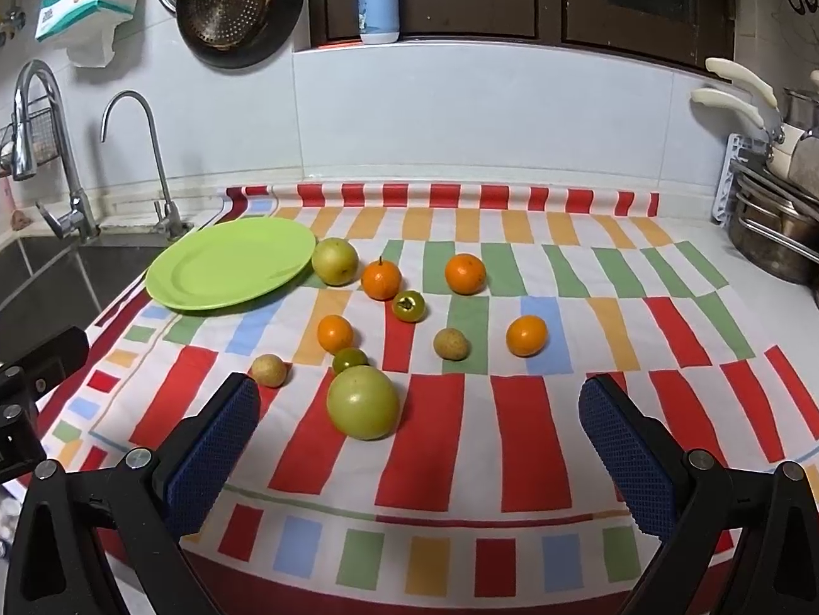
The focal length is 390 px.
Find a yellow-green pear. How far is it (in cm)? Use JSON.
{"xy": [335, 261], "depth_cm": 38.6}
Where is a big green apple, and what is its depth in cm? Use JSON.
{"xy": [363, 401], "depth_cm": 23.1}
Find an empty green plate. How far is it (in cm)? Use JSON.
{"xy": [231, 263], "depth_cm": 44.3}
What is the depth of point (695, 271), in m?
0.400
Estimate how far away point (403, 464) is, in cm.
22.5
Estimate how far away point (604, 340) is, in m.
0.321
